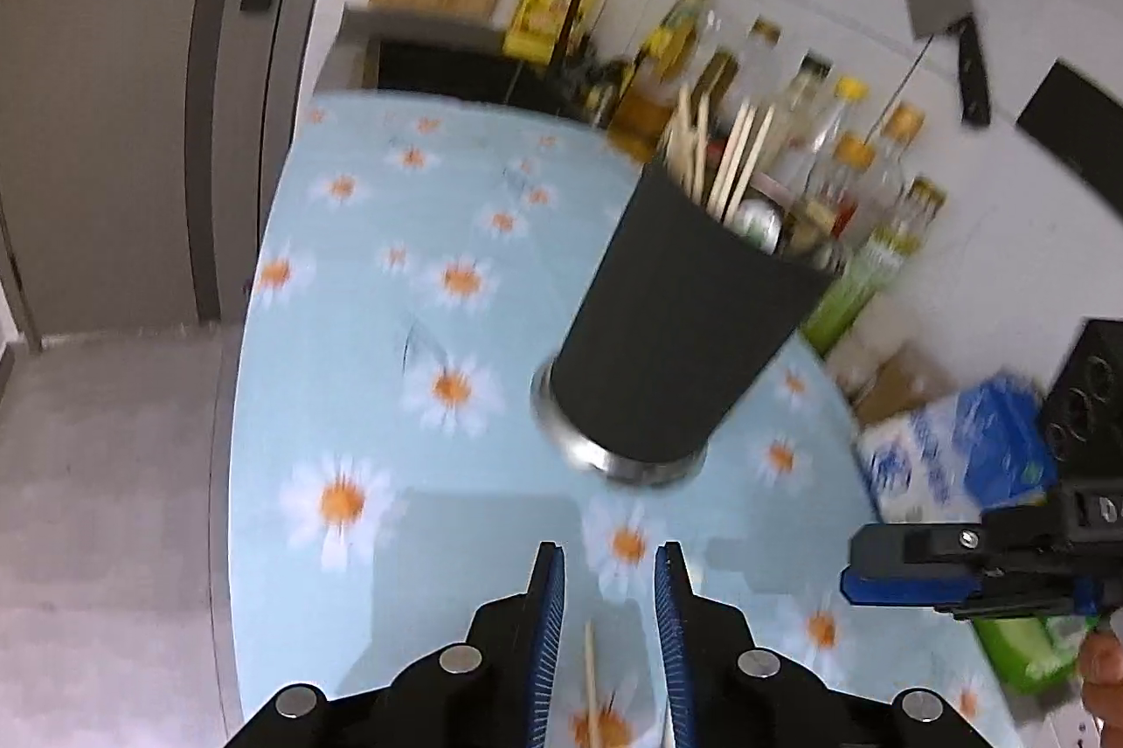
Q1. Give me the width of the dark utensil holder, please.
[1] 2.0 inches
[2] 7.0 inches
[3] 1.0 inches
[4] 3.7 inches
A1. [4] 3.7 inches

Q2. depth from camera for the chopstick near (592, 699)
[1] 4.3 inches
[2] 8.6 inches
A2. [2] 8.6 inches

